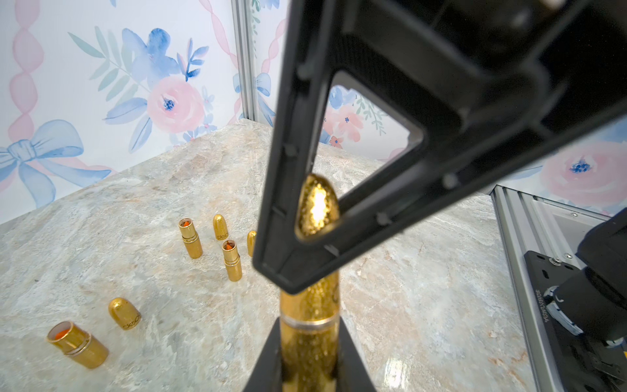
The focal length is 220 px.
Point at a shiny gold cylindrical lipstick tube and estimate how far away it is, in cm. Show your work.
Position in the image: (186, 225)
Opposite edges: (183, 218), (197, 257)
Apparent size = sqrt((197 - 183)^2 + (257 - 218)^2) = 41 px
True size: about 5.8 cm
Depth = focal length * true size / apparent size = 220 * 5.8 / 41 = 31.1 cm
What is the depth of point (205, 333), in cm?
24.5
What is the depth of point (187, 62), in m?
0.54
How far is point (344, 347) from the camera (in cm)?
6.9
